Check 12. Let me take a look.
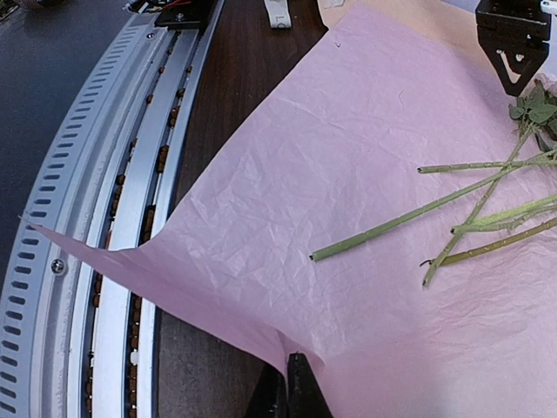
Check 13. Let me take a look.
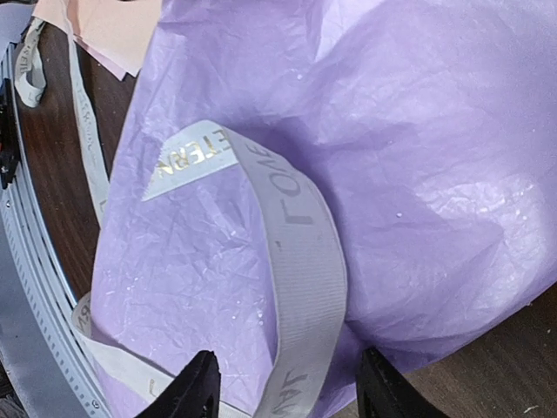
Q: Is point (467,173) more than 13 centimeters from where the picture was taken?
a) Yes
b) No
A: b)
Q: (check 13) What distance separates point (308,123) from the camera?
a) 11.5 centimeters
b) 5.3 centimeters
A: a)
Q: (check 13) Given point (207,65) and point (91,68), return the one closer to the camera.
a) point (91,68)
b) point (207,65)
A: b)
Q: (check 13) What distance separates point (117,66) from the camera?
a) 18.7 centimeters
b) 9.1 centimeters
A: a)
